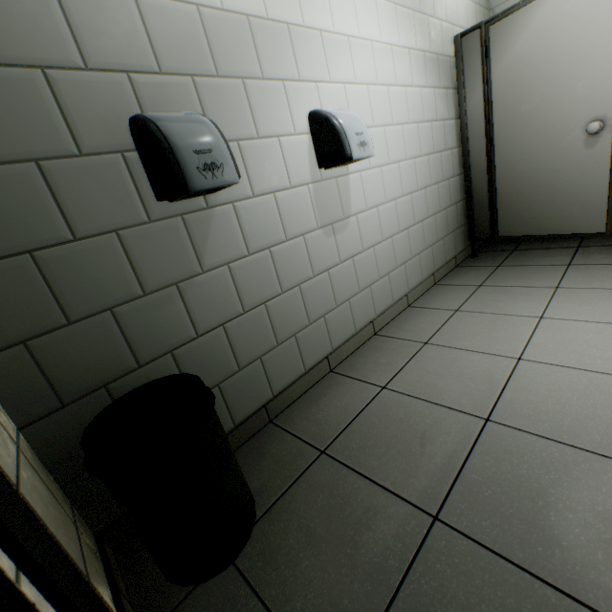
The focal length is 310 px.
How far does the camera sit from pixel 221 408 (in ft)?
4.72

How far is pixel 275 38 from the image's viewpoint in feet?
4.89

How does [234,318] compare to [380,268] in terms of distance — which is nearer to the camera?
[234,318]

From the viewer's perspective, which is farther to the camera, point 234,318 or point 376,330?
point 376,330

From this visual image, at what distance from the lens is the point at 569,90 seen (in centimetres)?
224

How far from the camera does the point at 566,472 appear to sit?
1007 millimetres

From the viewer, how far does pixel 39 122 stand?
94 cm

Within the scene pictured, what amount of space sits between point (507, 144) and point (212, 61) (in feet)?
8.47

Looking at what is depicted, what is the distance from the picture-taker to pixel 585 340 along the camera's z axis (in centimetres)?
158

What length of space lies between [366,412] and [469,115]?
285 centimetres

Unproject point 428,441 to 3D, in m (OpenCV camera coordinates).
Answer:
(0.50, 0.56, 1.26)

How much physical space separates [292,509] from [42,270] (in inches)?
46.4

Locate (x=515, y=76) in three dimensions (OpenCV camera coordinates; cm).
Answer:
(168, -184, 245)

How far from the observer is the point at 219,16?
1.29 metres

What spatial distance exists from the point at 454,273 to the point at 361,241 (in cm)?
140

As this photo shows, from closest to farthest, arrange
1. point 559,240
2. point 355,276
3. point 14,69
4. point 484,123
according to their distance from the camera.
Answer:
point 14,69 → point 355,276 → point 484,123 → point 559,240

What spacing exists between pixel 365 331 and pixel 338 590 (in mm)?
1458

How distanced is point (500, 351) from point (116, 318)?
1860 mm

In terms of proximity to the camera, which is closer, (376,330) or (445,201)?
(376,330)

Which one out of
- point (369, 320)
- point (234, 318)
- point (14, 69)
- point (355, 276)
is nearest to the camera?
point (14, 69)

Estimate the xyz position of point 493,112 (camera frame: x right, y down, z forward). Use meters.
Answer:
(1.63, -1.68, 2.65)

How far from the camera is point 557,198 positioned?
8.30ft

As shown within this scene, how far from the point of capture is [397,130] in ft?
7.41
